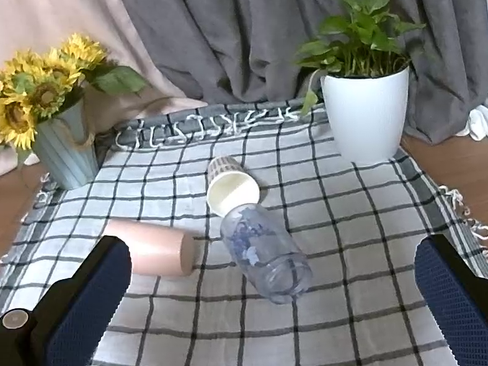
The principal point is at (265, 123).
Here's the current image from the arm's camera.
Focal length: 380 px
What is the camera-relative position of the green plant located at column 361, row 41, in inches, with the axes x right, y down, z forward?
(5.2, -5.3, 21.1)

